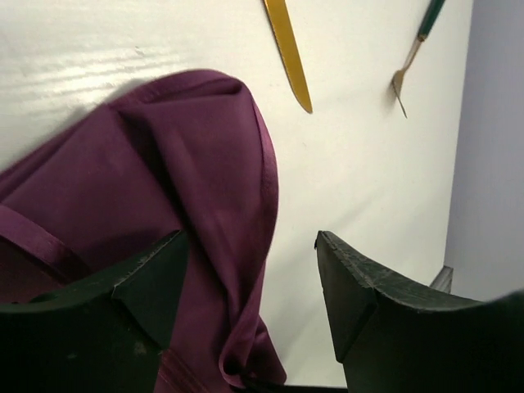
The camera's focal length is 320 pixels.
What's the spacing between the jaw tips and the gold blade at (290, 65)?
135 millimetres

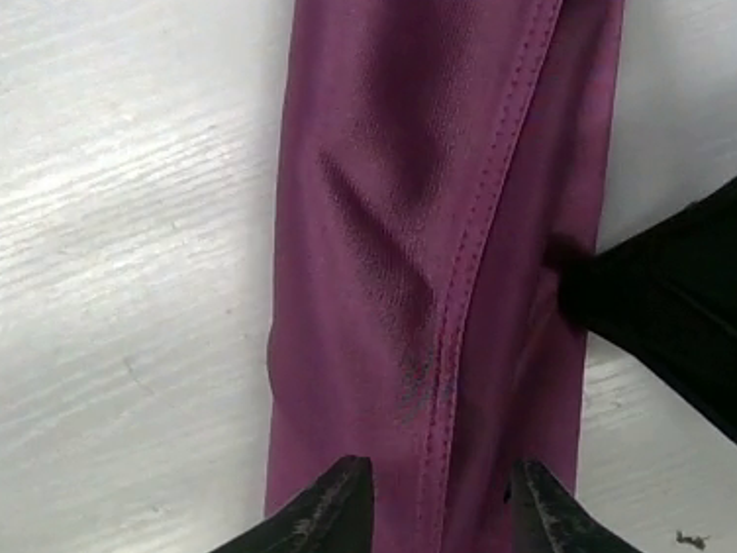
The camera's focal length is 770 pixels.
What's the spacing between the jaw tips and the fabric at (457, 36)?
118 millimetres

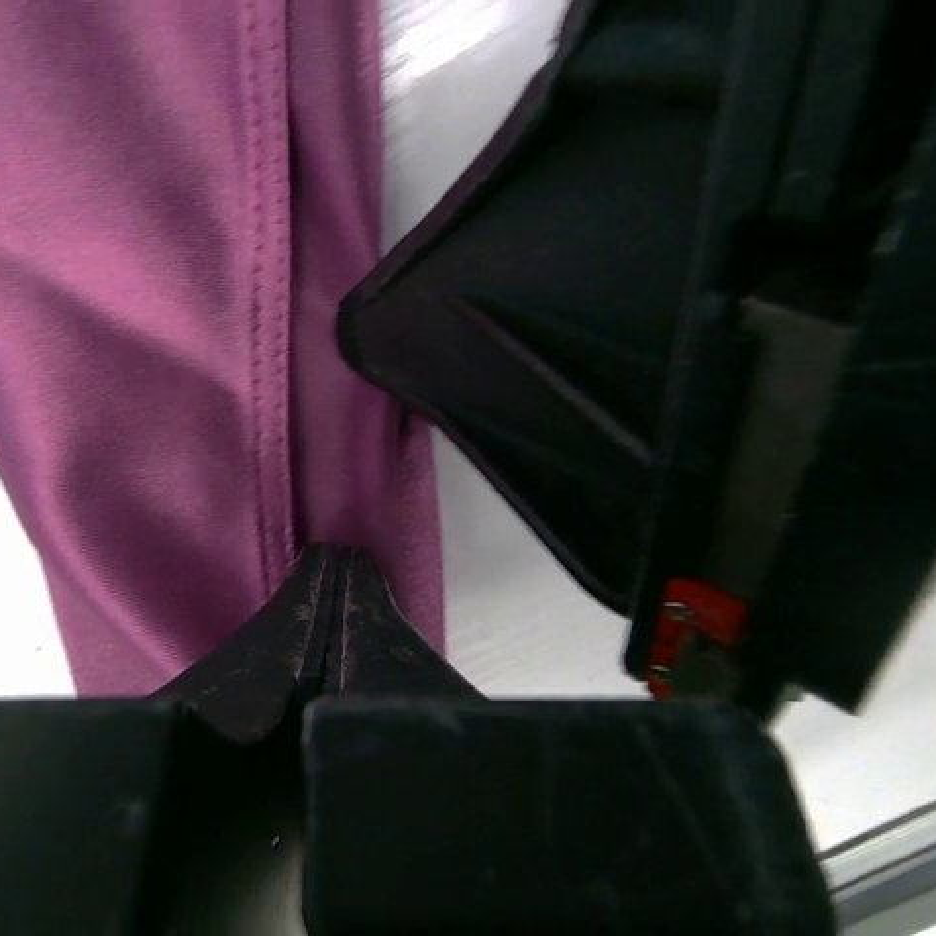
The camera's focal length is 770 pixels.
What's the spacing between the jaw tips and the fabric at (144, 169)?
79 millimetres

